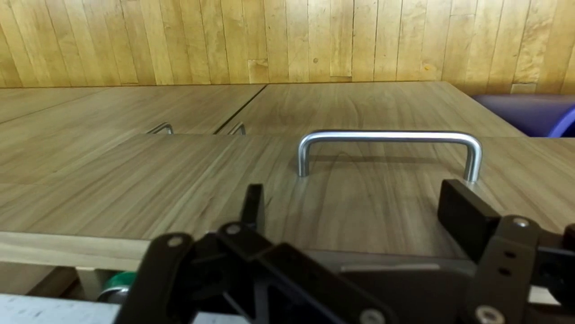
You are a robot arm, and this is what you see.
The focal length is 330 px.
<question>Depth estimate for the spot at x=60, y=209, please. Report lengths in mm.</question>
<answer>187 millimetres</answer>
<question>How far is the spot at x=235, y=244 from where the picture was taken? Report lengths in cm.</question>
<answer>10.2 centimetres</answer>
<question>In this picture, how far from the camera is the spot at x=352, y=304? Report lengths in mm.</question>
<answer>71 millimetres</answer>
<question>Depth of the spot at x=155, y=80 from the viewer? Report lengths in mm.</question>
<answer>987 millimetres</answer>
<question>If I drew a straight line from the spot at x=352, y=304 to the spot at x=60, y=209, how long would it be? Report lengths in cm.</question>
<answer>18.5 centimetres</answer>
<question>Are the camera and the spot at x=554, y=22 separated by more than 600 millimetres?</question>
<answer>yes</answer>
